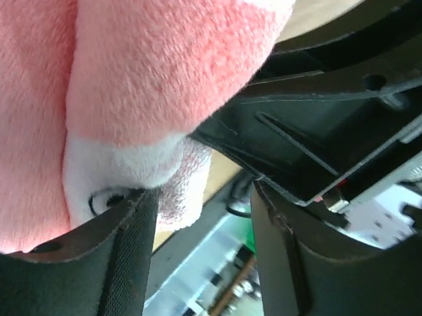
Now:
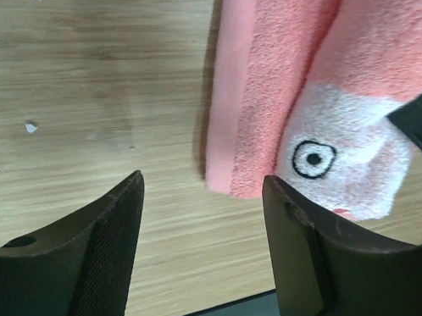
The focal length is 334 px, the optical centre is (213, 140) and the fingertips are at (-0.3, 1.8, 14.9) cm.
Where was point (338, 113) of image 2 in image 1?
[121, 168]
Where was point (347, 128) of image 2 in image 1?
[137, 177]
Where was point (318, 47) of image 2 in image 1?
[66, 87]
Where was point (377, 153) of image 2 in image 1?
[176, 172]
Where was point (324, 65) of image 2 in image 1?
[85, 120]
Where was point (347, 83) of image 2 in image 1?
[117, 140]
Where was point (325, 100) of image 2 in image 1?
[101, 158]
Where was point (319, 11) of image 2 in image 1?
[46, 44]
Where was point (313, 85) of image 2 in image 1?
[82, 141]
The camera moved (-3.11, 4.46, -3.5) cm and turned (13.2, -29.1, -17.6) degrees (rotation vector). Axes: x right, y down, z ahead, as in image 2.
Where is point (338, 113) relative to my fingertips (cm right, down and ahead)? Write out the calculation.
Match in image 1: (121, 168)
Lens distortion: small
Corrected for the turn = (121, 168) rotated by (-13.2, 29.1, 17.6) degrees = (275, 244)
Parallax in y = 244 - 113 = 131 px
Pixels from centre = 244 - 140 = 104 px
Depth = (focal length × move down - pixels from centre × move ahead) / parallax = (334 × 4.46 - 104 × (-3.5)) / 131 = (1489.64 - (-364)) / 131 = 1853.64 / 131 = 14.1 cm
Right of the camera = (x - centre x) × depth / focal length = (338 - 213) × 14.1 / 334 = 5.3 cm
Down from the camera = (y - centre y) × depth / focal length = (113 - 140) × 14.1 / 334 = -1.1 cm
From the fingertips = (right, down, depth) - fingertips = (5.3, -1.1, 14.1) - (-0.3, 1.8, 14.9) = (5.6, -2.9, -0.8) cm
Is that point where the fingertips would close? no
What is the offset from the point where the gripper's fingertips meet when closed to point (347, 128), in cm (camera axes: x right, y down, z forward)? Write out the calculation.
Match in image 1: (137, 177)
Lens distortion: small
Corrected for the turn = (137, 177) rotated by (-13.2, 29.1, 17.6) degrees = (288, 260)
Parallax in y = 260 - 128 = 132 px
Pixels from centre = 260 - 140 = 120 px
Depth = (focal length × move down - pixels from centre × move ahead) / parallax = (334 × 4.46 - 120 × (-3.5)) / 132 = (1489.64 - (-420)) / 132 = 1909.64 / 132 = 14.5 cm
Right of the camera = (x - centre x) × depth / focal length = (347 - 213) × 14.5 / 334 = 5.8 cm
Down from the camera = (y - centre y) × depth / focal length = (128 - 140) × 14.5 / 334 = -0.5 cm
From the fingertips = (right, down, depth) - fingertips = (5.8, -0.5, 14.5) - (-0.3, 1.8, 14.9) = (6.1, -2.3, -0.4) cm
Is that point where the fingertips would close? no
